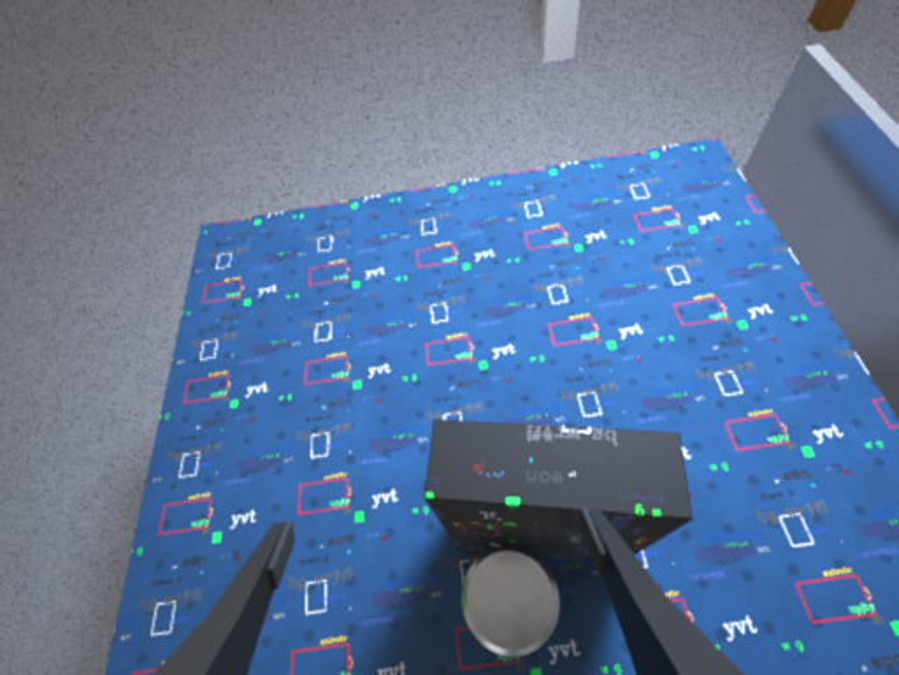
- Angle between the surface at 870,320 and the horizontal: 90°
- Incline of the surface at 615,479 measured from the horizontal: 0°
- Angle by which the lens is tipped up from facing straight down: 32°
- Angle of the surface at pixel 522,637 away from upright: 89°
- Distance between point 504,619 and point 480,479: 0.14 meters
